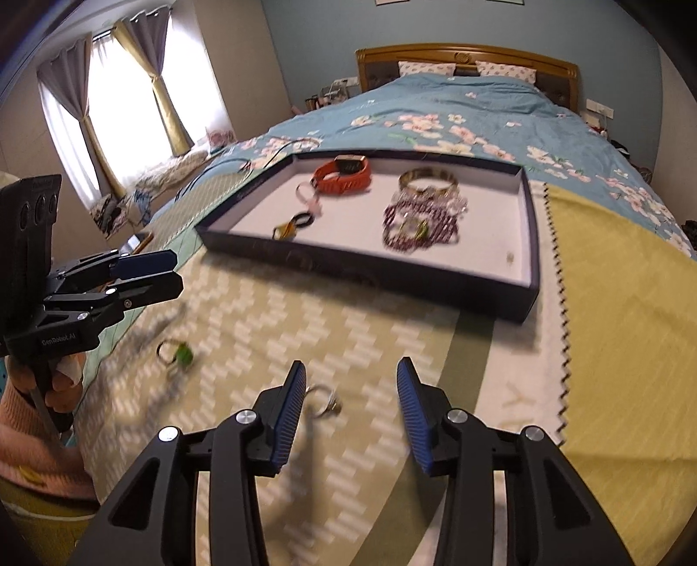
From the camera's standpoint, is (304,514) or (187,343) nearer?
(304,514)

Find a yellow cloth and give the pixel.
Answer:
(618, 348)

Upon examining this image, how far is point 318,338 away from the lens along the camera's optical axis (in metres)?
0.160

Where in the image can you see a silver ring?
(330, 405)

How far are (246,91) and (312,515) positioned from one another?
288.3 cm

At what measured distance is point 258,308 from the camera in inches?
7.32

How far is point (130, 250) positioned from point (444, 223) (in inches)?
17.38

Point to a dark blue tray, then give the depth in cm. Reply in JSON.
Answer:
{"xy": [391, 270], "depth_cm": 15.5}

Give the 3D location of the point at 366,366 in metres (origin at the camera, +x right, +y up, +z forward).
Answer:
(0.009, -0.035, 0.142)

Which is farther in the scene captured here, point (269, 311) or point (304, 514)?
point (269, 311)

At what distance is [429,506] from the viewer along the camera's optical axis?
0.088m

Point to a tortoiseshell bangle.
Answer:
(428,179)

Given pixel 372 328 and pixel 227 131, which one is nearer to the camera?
pixel 372 328

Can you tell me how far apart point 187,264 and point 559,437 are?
34.0 centimetres

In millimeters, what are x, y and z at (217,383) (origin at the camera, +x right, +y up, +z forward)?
(-84, -52, 150)

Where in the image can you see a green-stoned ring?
(177, 353)

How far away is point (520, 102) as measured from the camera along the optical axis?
38.06 inches

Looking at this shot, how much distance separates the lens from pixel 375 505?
0.093m

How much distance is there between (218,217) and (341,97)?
98.44 inches

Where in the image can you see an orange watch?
(346, 174)

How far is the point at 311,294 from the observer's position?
0.608 feet

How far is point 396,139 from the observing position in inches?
19.85

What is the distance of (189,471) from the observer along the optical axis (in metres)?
0.061
